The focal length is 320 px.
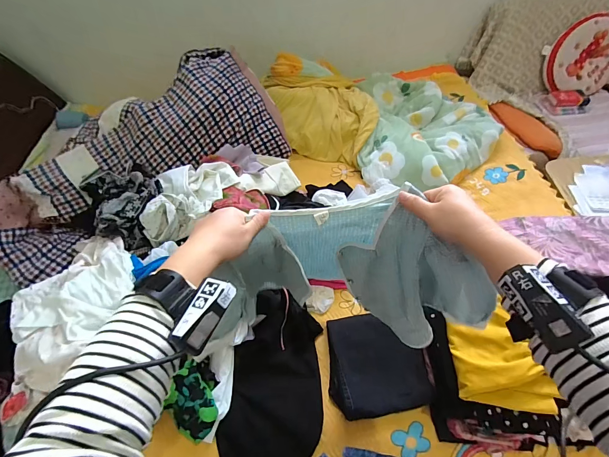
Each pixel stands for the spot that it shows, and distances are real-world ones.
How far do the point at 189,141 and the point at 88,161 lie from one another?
36.6 cm

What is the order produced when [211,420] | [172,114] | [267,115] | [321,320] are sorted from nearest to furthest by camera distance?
[211,420] < [321,320] < [172,114] < [267,115]

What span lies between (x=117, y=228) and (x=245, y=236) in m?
0.720

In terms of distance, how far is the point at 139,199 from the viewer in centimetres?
100.5

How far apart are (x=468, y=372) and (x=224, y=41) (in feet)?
6.223

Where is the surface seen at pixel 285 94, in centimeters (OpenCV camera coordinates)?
(-8.3, -59.6, 141.8)

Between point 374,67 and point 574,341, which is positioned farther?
point 374,67

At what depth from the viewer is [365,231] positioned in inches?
19.18

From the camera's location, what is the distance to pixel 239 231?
0.410 metres

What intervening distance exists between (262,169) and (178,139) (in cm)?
30.9

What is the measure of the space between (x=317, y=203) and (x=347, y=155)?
35.3 centimetres

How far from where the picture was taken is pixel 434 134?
1.254 m

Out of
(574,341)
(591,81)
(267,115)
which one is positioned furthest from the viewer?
(591,81)

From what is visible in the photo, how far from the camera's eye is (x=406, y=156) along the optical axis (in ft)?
3.967

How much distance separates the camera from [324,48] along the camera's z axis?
1.952 m

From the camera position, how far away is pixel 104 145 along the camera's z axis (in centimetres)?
114.3

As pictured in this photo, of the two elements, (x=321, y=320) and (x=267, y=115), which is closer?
(x=321, y=320)

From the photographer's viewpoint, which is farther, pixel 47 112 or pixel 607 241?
pixel 47 112

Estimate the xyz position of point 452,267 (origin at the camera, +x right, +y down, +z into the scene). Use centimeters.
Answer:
(19.5, 5.1, 42.1)

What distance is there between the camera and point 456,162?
1.177m

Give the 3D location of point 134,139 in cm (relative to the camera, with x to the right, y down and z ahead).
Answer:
(-59.6, -31.2, 111.8)

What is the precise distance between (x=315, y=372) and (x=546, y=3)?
1851 mm

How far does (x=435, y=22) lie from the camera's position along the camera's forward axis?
1.805 m
